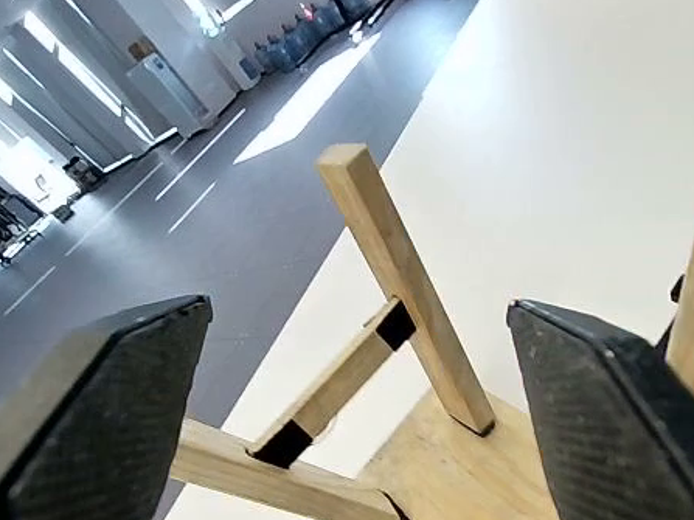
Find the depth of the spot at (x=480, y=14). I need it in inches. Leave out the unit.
41.7
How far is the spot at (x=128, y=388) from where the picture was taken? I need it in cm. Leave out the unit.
7.0
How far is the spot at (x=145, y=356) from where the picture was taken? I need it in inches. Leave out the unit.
3.0
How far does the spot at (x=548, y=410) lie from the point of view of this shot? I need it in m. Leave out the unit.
0.082
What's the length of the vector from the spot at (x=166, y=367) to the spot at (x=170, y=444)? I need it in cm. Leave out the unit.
1.4
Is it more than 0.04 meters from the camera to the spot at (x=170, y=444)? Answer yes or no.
yes
